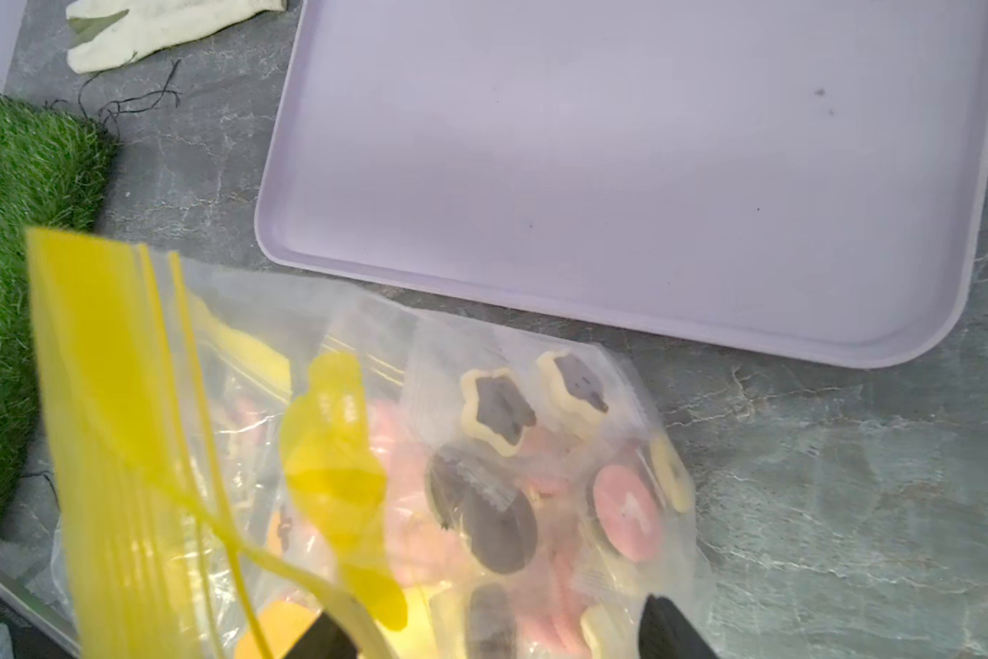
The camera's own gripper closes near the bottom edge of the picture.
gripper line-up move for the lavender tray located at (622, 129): Right: 2.6 in / up: 3.0 in.
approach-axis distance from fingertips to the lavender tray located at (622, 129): 8.4 in.
